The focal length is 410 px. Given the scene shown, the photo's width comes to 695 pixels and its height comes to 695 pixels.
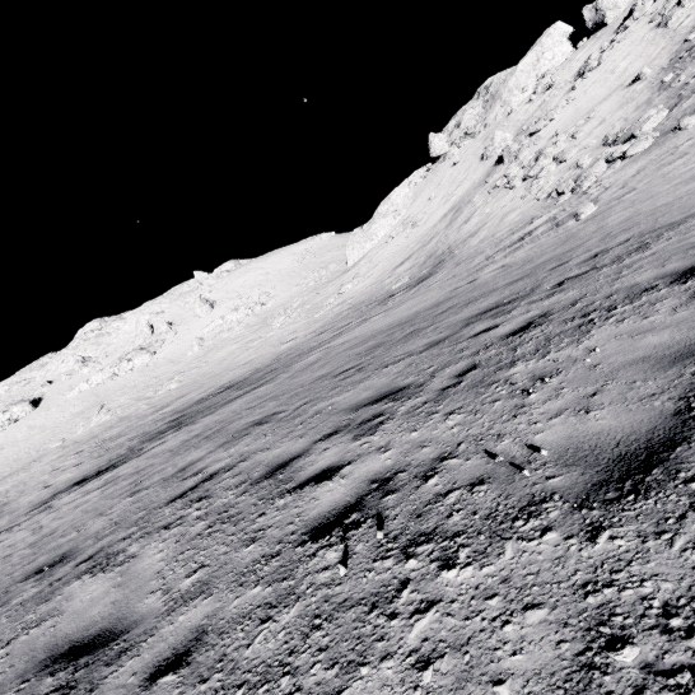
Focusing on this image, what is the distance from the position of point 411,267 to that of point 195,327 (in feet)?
116

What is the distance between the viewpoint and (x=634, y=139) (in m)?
18.3

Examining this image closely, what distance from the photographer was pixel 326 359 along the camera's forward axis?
14985 millimetres

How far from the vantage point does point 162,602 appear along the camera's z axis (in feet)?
11.8

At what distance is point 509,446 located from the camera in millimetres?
3165

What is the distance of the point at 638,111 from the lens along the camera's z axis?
67.6ft

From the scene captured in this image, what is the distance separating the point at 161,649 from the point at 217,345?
156 feet

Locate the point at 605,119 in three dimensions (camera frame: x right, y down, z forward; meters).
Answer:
(15.30, -13.59, 23.23)

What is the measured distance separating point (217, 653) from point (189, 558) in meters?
1.77

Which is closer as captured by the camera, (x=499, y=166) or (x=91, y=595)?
(x=91, y=595)

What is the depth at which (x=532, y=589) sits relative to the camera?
1883 millimetres

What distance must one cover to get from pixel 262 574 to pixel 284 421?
472cm

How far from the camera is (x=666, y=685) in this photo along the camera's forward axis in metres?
1.32

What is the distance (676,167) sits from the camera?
45.1 ft

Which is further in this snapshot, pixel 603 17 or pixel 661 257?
pixel 603 17

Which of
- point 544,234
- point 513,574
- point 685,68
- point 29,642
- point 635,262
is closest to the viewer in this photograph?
point 513,574

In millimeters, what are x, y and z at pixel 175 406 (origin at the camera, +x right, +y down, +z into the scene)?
(-13481, 4556, 32462)

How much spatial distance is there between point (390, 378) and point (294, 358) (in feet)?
55.3

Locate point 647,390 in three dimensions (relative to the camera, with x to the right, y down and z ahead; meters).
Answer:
(2.19, 0.31, 2.94)

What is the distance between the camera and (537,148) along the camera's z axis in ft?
94.2

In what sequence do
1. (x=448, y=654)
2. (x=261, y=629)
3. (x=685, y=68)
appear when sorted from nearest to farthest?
(x=448, y=654), (x=261, y=629), (x=685, y=68)

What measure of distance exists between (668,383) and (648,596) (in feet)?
6.08

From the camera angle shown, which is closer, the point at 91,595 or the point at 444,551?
the point at 444,551
